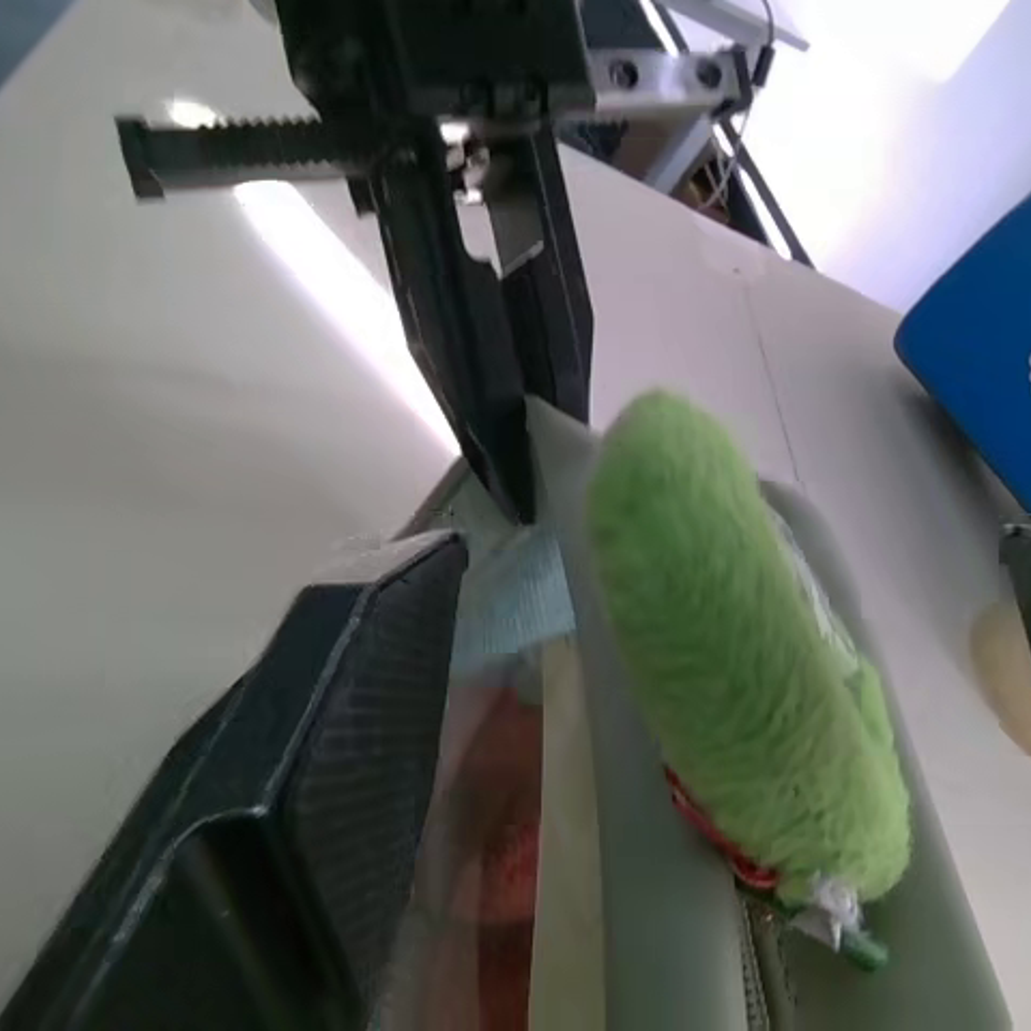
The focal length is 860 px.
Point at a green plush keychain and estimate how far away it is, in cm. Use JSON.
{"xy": [757, 696], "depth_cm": 8.3}
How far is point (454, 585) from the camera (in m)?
0.096
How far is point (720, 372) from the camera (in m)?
0.498
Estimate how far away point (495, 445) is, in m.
0.157
